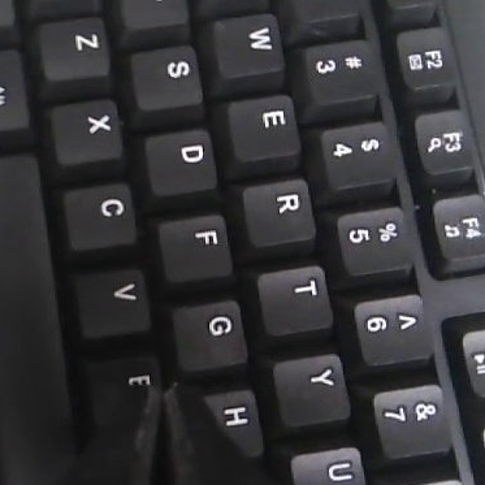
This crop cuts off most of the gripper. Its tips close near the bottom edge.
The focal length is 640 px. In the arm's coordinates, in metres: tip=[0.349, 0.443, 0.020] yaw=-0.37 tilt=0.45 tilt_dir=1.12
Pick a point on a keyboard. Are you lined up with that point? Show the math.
Keyboard: pixel (259, 202)
Where the gripper would land: (157, 456)
Error right in the image ≈ 0.021 m
Error up in the image ≈ 0.053 m
Image right, in the arm's axes = (cos(yaw), sin(yaw)) = (cos(-0.37), sin(-0.37)) = (0.932, -0.362)
Image up, in the arm's axes = (-sin(yaw), cos(yaw)) = (0.362, 0.932)
Move = error right * image right + error up * image up = 0.021 * (0.932, -0.362) + 0.053 * (0.362, 0.932) = (0.039, 0.042) m
Goal = tip + move = (0.349, 0.443) + (0.039, 0.042) = (0.388, 0.485) m
Distance to move = sqrt(0.039^2 + 0.042^2) = 0.057 m
Lined up (within 0.02 m)? 0.057 >= 0.02, so no
